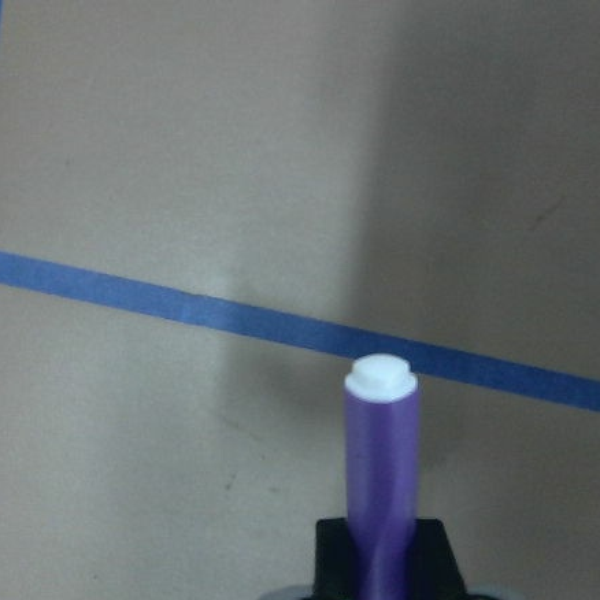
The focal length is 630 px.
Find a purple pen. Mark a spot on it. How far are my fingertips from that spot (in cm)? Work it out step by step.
Where the fingertips would meet: pixel (379, 558), depth ≈ 16.0 cm
Purple pen: pixel (382, 400), depth ≈ 13.7 cm
Ahead = object depth - fingertip depth = 13.7 - 16.0 = -2.3 cm
Right of the fingertips ≈ -0.1 cm
Down from the fingertips ≈ -4.2 cm
Distance = sqrt(ahead^2 + right^2 + down^2) = sqrt((-2.3)^2 + (-0.1)^2 + (-4.2)^2) = 4.8 cm
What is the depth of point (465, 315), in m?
0.196
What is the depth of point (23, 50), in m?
0.181
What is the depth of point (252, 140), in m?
0.185
